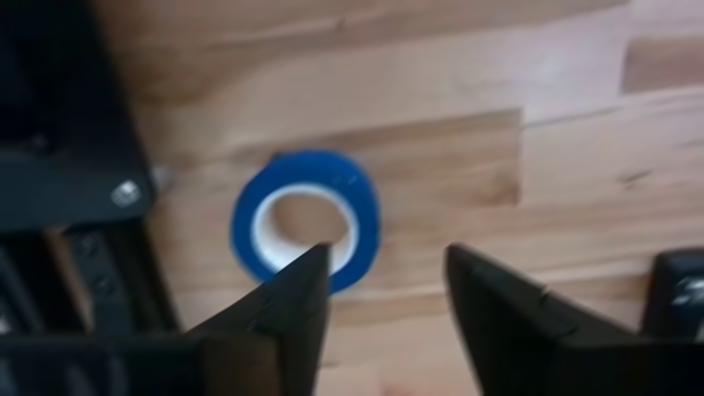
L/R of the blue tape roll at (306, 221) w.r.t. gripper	Left
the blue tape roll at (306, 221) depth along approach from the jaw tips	64 mm
